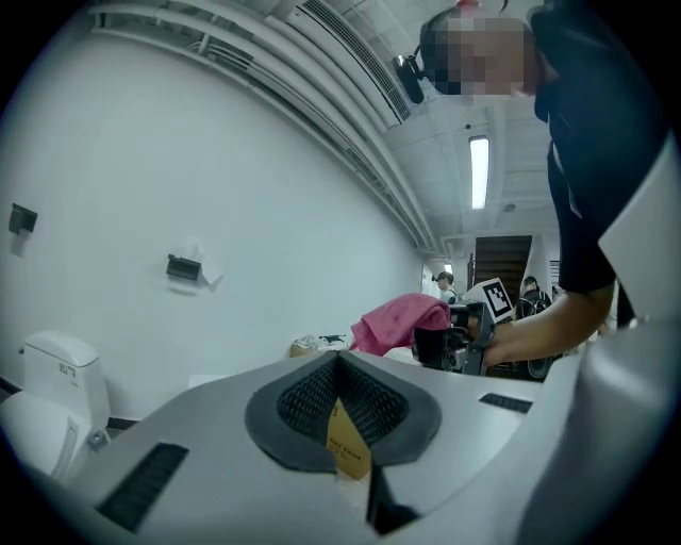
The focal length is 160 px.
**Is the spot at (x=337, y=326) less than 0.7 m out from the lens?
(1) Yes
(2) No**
2

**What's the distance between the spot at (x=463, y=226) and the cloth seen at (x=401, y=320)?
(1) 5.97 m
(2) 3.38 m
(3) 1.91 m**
2

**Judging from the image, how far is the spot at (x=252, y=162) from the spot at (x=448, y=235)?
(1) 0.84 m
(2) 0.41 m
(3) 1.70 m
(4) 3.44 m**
4

